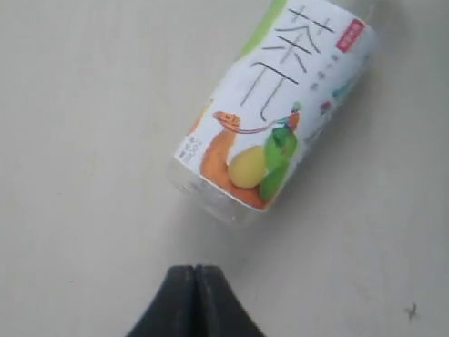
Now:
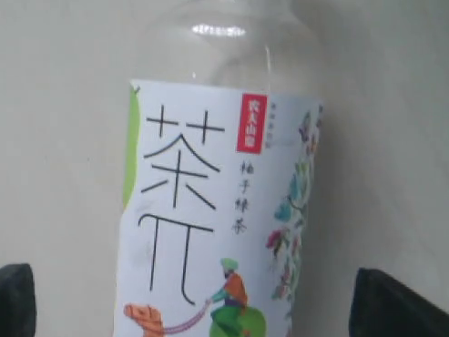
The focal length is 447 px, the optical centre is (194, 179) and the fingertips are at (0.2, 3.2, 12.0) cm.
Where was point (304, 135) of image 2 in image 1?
[365, 61]
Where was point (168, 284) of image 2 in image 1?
[253, 105]
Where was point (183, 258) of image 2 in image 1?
[271, 93]
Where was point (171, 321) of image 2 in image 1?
[245, 127]
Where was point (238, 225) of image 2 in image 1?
[313, 86]
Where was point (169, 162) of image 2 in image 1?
[291, 38]
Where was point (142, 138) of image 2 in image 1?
[279, 19]
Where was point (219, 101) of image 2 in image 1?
[339, 16]
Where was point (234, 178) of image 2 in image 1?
[325, 59]
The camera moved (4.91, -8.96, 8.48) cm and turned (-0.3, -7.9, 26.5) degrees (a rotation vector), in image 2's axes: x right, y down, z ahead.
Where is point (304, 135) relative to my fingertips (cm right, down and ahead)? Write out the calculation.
In image 1: (365, 61)
Lens distortion: small
Corrected for the turn = (365, 61) rotated by (0.3, 7.9, -26.5) degrees = (361, -30)
Disparity in y = -30 - 135 = -165 px
Pixels from centre = -30 - 179 = -209 px
Depth = (focal length * move down - pixels from centre * move ahead) / disparity = (447 * (-8.96) - (-209) * 8.48) / (-165) = (-4005.12 - (-1772.32)) / (-165) = -2232.8 / (-165) = 13.5 cm
Right of the camera = (x - centre x) * depth / focal length = (304 - 194) * 13.5 / 447 = 3.3 cm
Down from the camera = (y - centre y) * depth / focal length = (135 - 179) * 13.5 / 447 = -1.3 cm
Offset = (right, down, depth) - fingertips = (3.3, -1.3, 13.5) - (0.2, 3.2, 12.0) = (3.1, -4.5, 1.5) cm
If I closed now, would that point be between the fingertips? no
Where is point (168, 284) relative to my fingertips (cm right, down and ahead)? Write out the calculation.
In image 1: (253, 105)
Lens distortion: small
Corrected for the turn = (253, 105) rotated by (0.3, 7.9, -26.5) degrees = (274, 68)
Disparity in y = 68 - 284 = -216 px
Pixels from centre = 68 - 179 = -111 px
Depth = (focal length * move down - pixels from centre * move ahead) / disparity = (447 * (-8.96) - (-111) * 8.48) / (-216) = (-4005.12 - (-941.28)) / (-216) = -3063.84 / (-216) = 14.2 cm
Right of the camera = (x - centre x) * depth / focal length = (168 - 194) * 14.2 / 447 = -0.8 cm
Down from the camera = (y - centre y) * depth / focal length = (284 - 179) * 14.2 / 447 = 3.3 cm
Offset = (right, down, depth) - fingertips = (-0.8, 3.3, 14.2) - (0.2, 3.2, 12.0) = (-1.0, 0.1, 2.2) cm
If I closed now, would that point be between the fingertips? no
